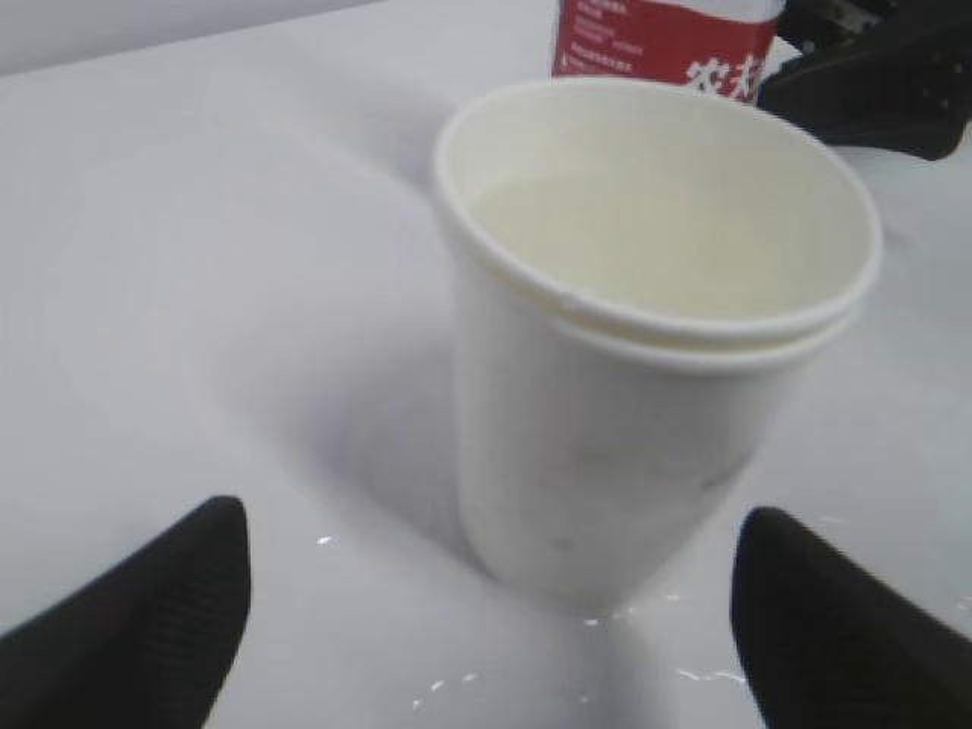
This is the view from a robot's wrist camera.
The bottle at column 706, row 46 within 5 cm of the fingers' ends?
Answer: No
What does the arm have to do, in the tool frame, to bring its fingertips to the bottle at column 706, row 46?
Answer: Right by 4.5 cm; up by 7.4 cm; forward by 7.4 cm
